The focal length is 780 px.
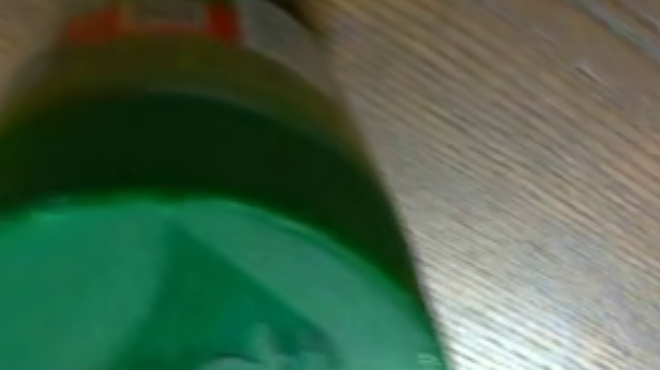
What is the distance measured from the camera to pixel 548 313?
0.187 meters

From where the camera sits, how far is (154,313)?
0.249 feet

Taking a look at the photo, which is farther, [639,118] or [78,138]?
[639,118]

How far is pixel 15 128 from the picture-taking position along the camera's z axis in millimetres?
89

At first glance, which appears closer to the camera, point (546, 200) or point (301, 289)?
point (301, 289)

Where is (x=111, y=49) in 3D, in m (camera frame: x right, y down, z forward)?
(-0.030, -0.018, 0.102)

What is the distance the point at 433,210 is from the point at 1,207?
110 millimetres

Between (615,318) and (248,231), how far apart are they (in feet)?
0.453

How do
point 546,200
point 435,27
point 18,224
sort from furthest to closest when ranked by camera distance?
point 546,200 > point 435,27 > point 18,224

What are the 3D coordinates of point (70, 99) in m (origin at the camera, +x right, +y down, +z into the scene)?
(-0.031, -0.010, 0.090)

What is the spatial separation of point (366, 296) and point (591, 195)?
0.354 ft

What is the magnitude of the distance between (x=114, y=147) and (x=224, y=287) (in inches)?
0.74

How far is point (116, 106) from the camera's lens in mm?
87

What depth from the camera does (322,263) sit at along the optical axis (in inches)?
3.03

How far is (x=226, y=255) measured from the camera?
76 millimetres

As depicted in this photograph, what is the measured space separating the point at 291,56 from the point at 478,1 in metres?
0.046

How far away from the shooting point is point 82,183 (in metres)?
0.074

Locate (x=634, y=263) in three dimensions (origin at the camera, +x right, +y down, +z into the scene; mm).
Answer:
(67, 17, 183)

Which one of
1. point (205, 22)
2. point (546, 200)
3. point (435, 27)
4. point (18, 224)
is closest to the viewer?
point (18, 224)

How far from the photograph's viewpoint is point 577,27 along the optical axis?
155 millimetres

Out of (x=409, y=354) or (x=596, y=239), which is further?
(x=596, y=239)

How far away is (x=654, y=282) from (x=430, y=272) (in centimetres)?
5.1

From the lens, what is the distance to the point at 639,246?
0.181 metres
